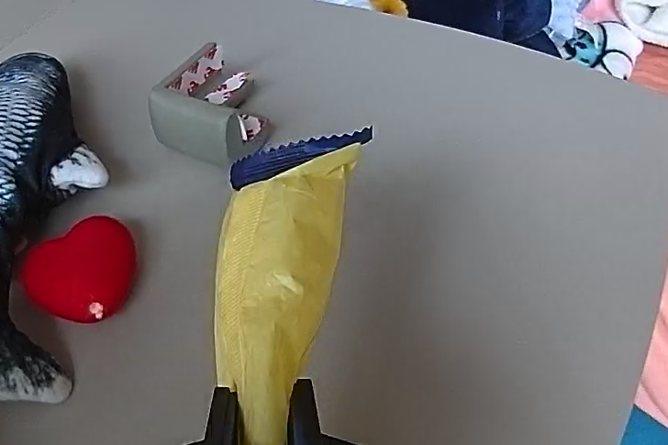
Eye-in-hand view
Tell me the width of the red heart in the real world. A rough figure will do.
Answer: Looks like 0.05 m.
